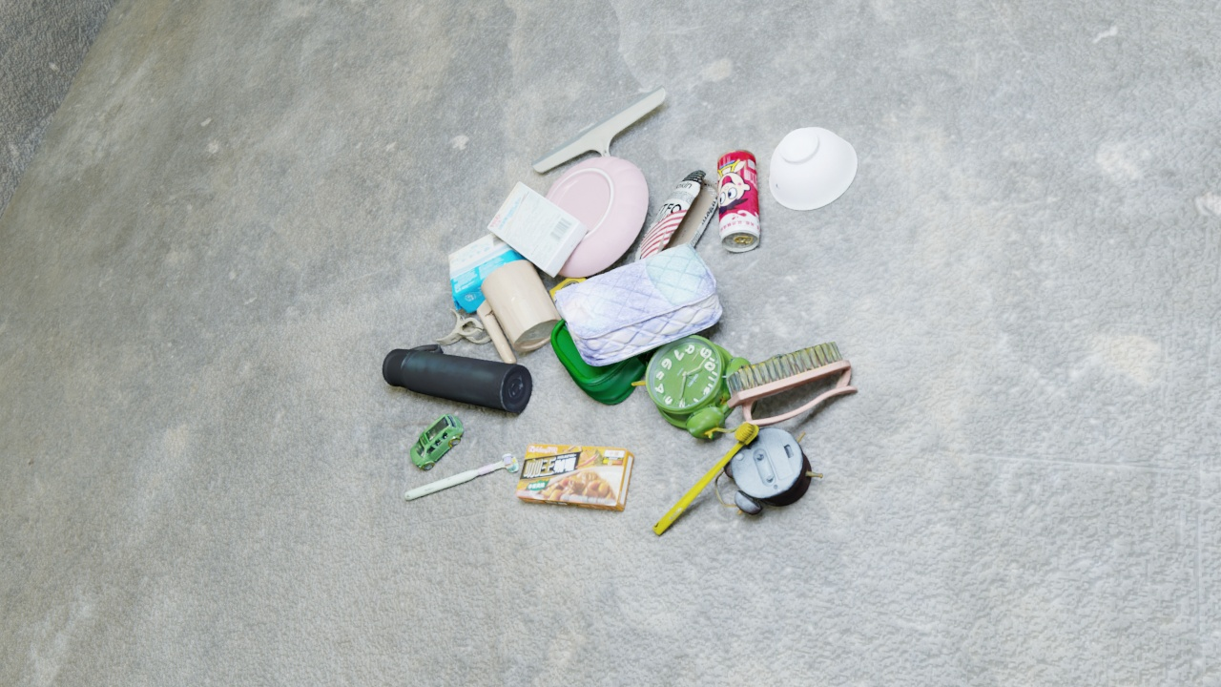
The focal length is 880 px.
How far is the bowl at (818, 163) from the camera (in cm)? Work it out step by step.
Opposite edges: (769, 168), (857, 168)
True span across the view ≈ 11.4 cm
Span in pixels = 857 − 769 = 88 px
Distance from the camera = focal length × true span ÷ span in pixels = 880 × 11.4 ÷ 88 = 114.0 cm
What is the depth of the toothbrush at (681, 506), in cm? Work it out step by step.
Opposite edges: (754, 424), (653, 530)
True span across the view ≈ 16.8 cm
Span in pixels = √((754 − 653)² + (530 − 424)²) = 146 px
Distance from the camera = focal length × true span ÷ span in pixels = 880 × 16.8 ÷ 146 = 101.3 cm
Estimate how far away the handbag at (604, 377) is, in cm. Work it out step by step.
Opposite edges: (550, 338), (644, 372)
True span across the view ≈ 13.4 cm
Span in pixels = √((644 − 550)² + (372 − 338)²) = 100 px
Distance from the camera = focal length × true span ÷ span in pixels = 880 × 13.4 ÷ 100 = 117.9 cm
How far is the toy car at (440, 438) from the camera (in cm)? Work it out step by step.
Opposite edges: (412, 462), (459, 419)
True span across the view ≈ 9.2 cm
Span in pixels = √((459 − 412)² + (462 − 419)²) = 64 px
Distance from the camera = focal length × true span ÷ span in pixels = 880 × 9.2 ÷ 64 = 126.5 cm
